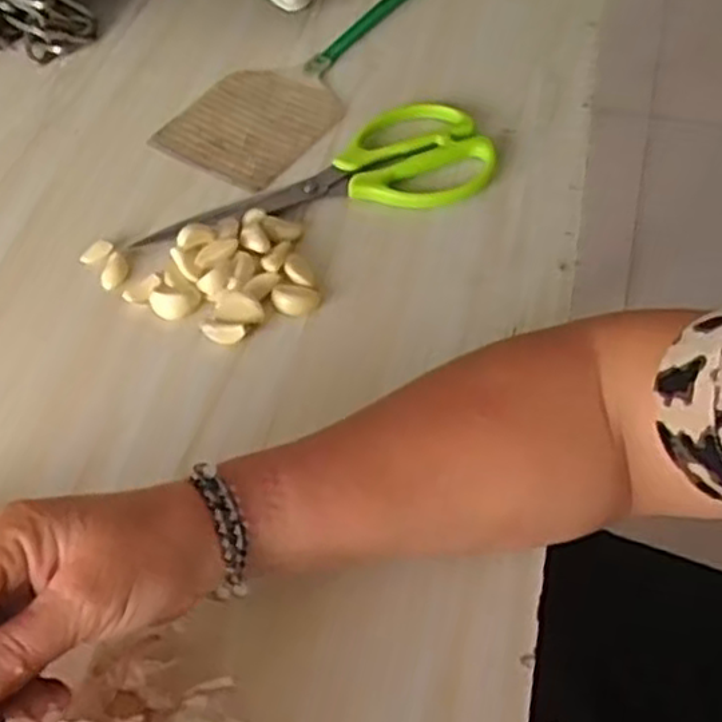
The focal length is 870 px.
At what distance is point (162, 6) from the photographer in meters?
0.748

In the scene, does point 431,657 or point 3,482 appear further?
point 3,482

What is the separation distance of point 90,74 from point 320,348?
1.154 ft

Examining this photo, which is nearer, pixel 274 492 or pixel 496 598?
pixel 274 492

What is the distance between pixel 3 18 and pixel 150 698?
1.851ft

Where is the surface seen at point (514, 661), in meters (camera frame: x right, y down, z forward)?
(0.067, 0.133, 0.406)

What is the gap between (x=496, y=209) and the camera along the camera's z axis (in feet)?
1.872

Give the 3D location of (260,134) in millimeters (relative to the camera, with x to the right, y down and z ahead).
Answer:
(-74, -167, 630)

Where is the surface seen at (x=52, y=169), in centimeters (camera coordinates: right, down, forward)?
(-22.5, -14.0, 61.8)

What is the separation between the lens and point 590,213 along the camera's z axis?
6.684ft

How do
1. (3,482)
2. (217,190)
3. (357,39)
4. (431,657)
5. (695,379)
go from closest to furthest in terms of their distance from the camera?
1. (695,379)
2. (431,657)
3. (3,482)
4. (217,190)
5. (357,39)

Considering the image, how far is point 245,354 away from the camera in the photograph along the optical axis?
51.1 centimetres

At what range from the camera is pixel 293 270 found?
532 mm

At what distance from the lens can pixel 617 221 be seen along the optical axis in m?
2.054

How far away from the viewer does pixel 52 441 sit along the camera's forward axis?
1.583 ft

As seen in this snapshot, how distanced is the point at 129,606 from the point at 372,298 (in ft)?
0.846

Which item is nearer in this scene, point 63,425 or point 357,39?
point 63,425

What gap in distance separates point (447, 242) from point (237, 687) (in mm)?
290

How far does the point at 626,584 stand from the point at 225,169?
1.362ft

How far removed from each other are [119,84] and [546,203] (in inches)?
14.39

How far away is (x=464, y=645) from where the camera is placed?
40.8 cm

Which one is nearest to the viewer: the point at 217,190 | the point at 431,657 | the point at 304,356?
the point at 431,657

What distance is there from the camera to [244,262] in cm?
53.4
